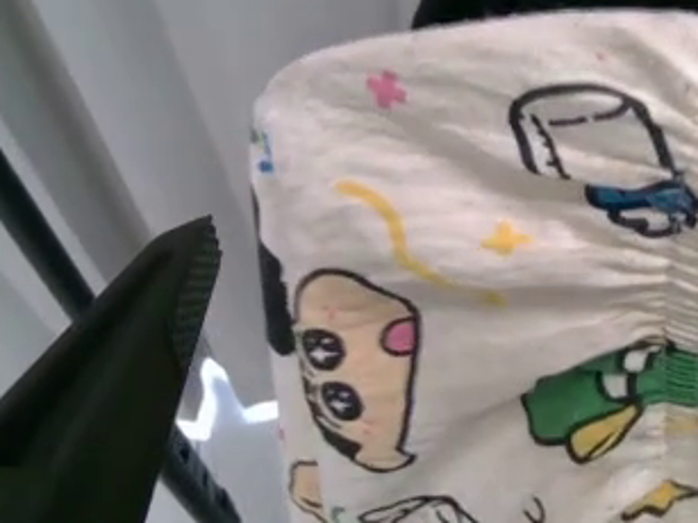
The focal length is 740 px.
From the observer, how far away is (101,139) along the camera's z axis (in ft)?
2.74

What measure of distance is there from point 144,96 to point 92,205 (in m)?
0.19

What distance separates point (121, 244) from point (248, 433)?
1.513ft

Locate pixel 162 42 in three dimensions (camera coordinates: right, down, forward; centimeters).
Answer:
(-17.9, -21.4, 74.1)

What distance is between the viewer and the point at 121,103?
793 mm

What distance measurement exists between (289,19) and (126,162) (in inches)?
10.05

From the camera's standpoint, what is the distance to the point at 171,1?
2.328 feet

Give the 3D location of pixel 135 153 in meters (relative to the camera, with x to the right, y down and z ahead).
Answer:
(-0.232, -0.119, 0.842)

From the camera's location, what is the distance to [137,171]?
33.78 inches

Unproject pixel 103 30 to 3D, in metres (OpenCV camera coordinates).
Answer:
(-0.232, -0.221, 0.732)

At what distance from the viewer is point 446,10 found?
56.9cm

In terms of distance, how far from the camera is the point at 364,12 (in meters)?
0.73

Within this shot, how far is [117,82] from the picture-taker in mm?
777

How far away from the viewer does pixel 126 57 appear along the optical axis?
29.67 inches

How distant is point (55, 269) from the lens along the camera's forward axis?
0.50 meters
